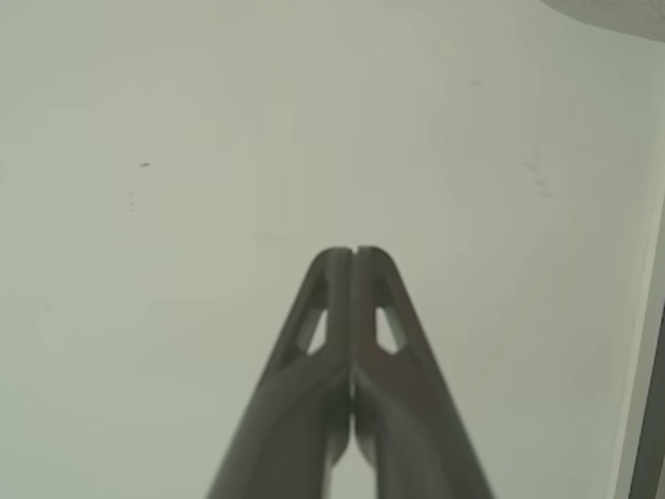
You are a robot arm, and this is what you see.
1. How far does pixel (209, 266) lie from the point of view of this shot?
Roughly 67.1 centimeters.
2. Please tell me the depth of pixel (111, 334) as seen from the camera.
Roughly 69.4 centimeters.
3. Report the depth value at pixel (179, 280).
Roughly 67.5 centimeters.
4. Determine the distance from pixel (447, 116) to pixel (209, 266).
Roughly 27.5 centimeters.
